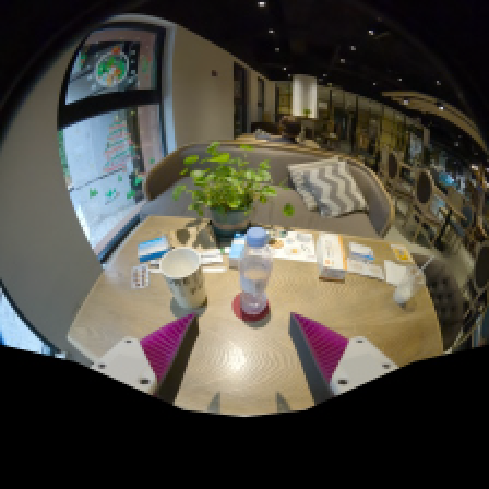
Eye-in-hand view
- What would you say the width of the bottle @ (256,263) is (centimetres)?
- The bottle @ (256,263): about 5.0 cm.
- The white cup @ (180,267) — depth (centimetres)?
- Roughly 42.7 cm.
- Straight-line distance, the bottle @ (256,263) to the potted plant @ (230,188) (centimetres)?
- Looks like 28.6 cm.
